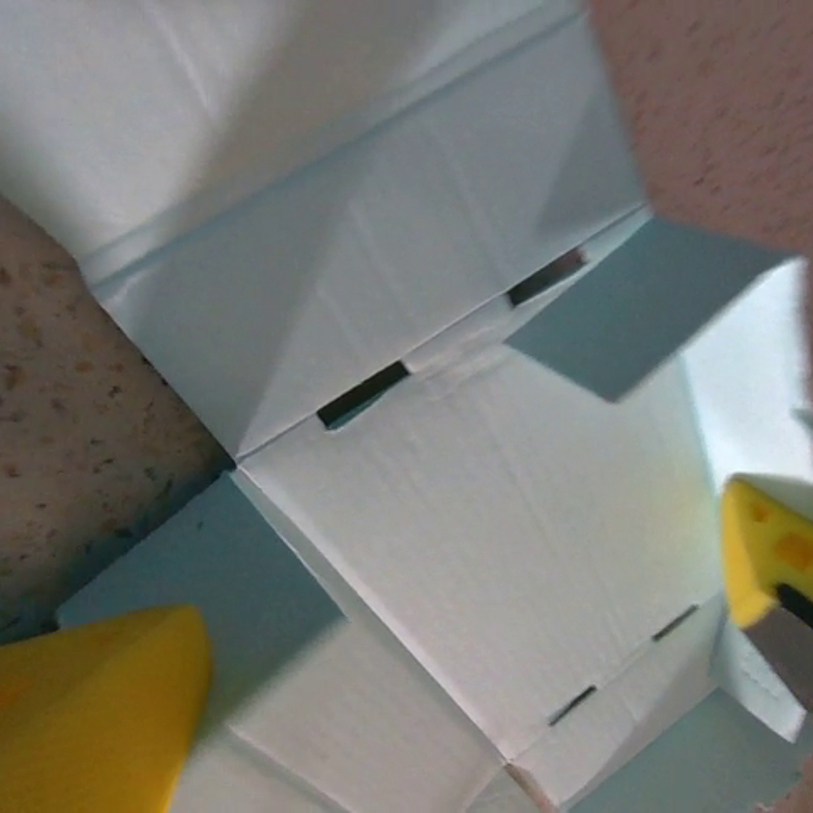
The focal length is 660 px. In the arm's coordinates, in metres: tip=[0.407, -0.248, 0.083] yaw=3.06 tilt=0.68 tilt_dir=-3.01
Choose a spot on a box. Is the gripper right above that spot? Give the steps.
Box: at (334, 207)
Going straight down, the gripper lands at: (326, 484)
Gap right in the image ≈ 0.007 m
Gap up in the image ≈ 0.058 m
Image right, in the arm's axes = (cos(yaw), sin(yaw)) = (cos(3.06), sin(3.06)) = (-0.997, 0.082)
Image up, in the arm's axes = (-sin(yaw), cos(yaw)) = (-0.082, -0.997)
Move = gap right · image right + gap up · image up = 0.007 · (-0.997, 0.082) + 0.058 · (-0.082, -0.997) = (-0.012, -0.057) m
Target = tip + move = (0.407, -0.248) + (-0.012, -0.057) = (0.395, -0.305) m
Distance to move = √((-0.012)² + (-0.057)²) = 0.058 m
Lined up (within 0.02 m)? 0.058 ≥ 0.02, so no
